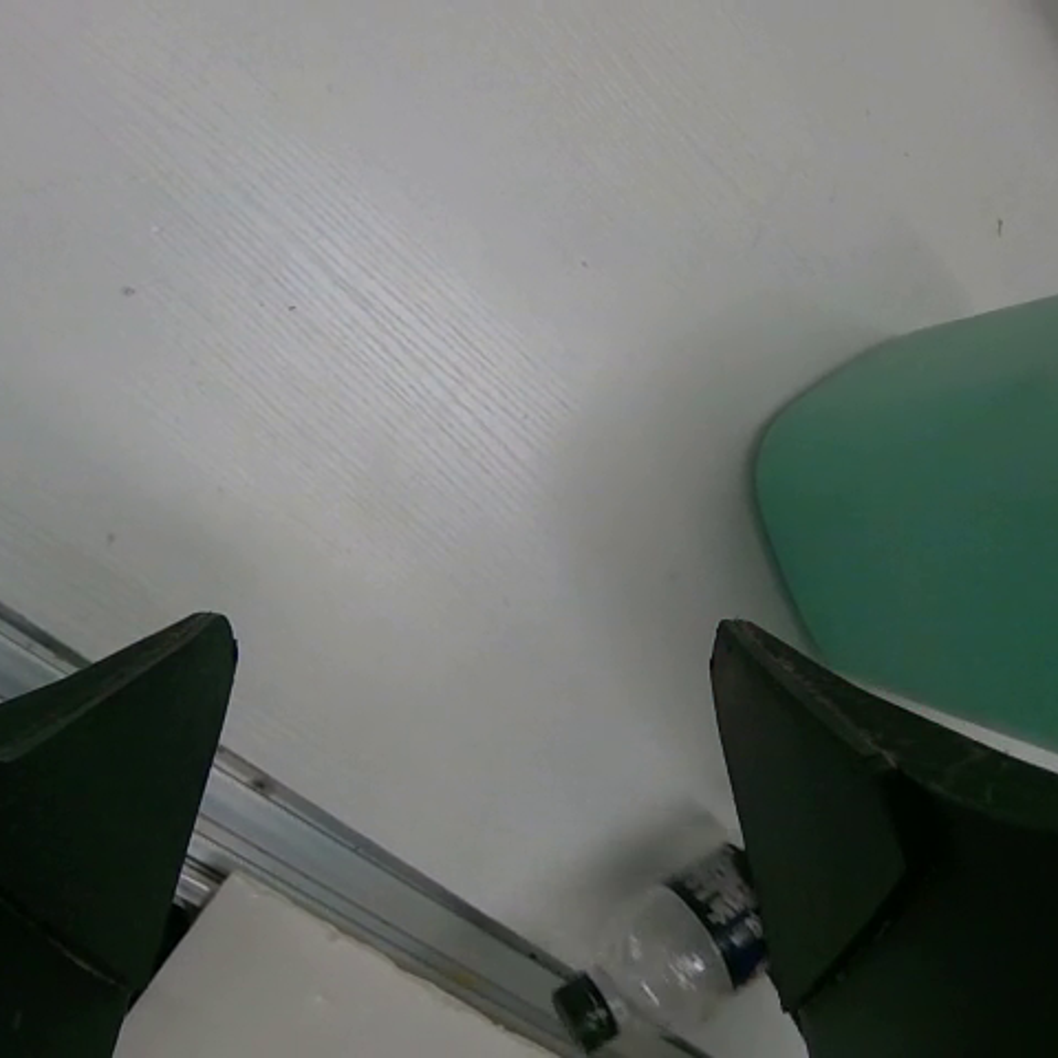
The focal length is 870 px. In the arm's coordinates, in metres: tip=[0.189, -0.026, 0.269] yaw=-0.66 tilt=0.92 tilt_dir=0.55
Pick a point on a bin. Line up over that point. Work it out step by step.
Bin: at (1023, 574)
Where the gripper would land: (246, 548)
Gap right in the picture ~ 0.253 m
Gap up in the picture ~ -0.005 m
Picture right, in the arm's axes = (cos(yaw), sin(yaw)) = (cos(-0.66), sin(-0.66)) = (0.790, -0.613)
Picture up, in the arm's axes = (-sin(yaw), cos(yaw)) = (0.613, 0.790)
Move = gap right * picture right + gap up * picture up = 0.253 * (0.790, -0.613) + (-0.005) * (0.613, 0.790) = (0.197, -0.159) m
Goal = tip + move = (0.189, -0.026) + (0.197, -0.159) = (0.386, -0.185) m
Length of the move = sqrt(0.197**2 + (-0.159)**2) = 0.253 m
Lined up before moving (within 0.02 m)? 0.253 >= 0.02, so no
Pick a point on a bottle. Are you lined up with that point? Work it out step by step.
Bottle: at (682, 957)
Where the gripper would land: (246, 548)
Gap right in the picture ~ 0.161 m
Gap up in the picture ~ -0.172 m
Picture right, in the arm's axes = (cos(yaw), sin(yaw)) = (cos(-0.66), sin(-0.66)) = (0.790, -0.613)
Picture up, in the arm's axes = (-sin(yaw), cos(yaw)) = (0.613, 0.790)
Move = gap right * picture right + gap up * picture up = 0.161 * (0.790, -0.613) + (-0.172) * (0.613, 0.790) = (0.022, -0.235) m
Goal = tip + move = (0.189, -0.026) + (0.022, -0.235) = (0.211, -0.261) m
Length of the move = sqrt(0.022**2 + (-0.235)**2) = 0.236 m
Lined up (within 0.02 m)? 0.236 >= 0.02, so no
